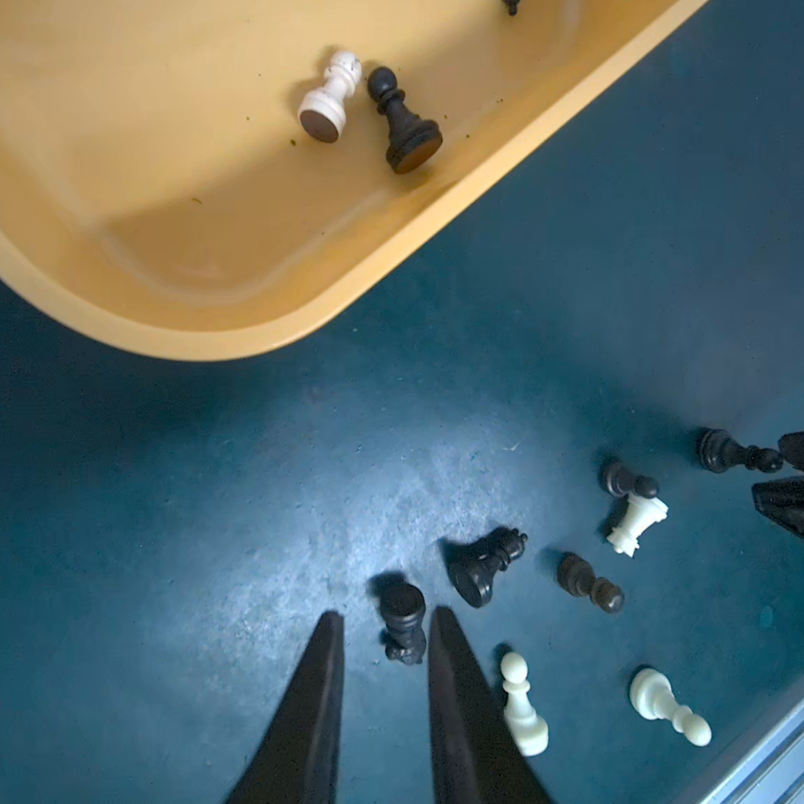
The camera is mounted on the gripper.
If the end effector wanted to touch the cream-white turned pawn located at 323,103, how should it shift along each of its own axes in cm? A rough figure will do. Reply in plain English. Looks like 2 cm to the left, 10 cm up and 11 cm forward.
If I'm looking through this camera, how far away is the toppled white pawn located at 651,692 in cm? A rough figure will do. Reply in plain English. Estimated at 22 cm.
in my own camera frame should I move up or down so I'm pointing straight at the toppled white pawn located at 651,692
Reply in plain English. Down, in the camera frame.
Is the toppled white pawn located at 651,692 right of the gripper or left of it? Reply in plain English. Right!
what in-plane offset gets the end effector aligned with the shallow yellow-orange plastic storage box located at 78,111 in the wrist cam view
[cm] A rough figure will do. Reply in plain English. 9 cm to the left and 9 cm up should do it.
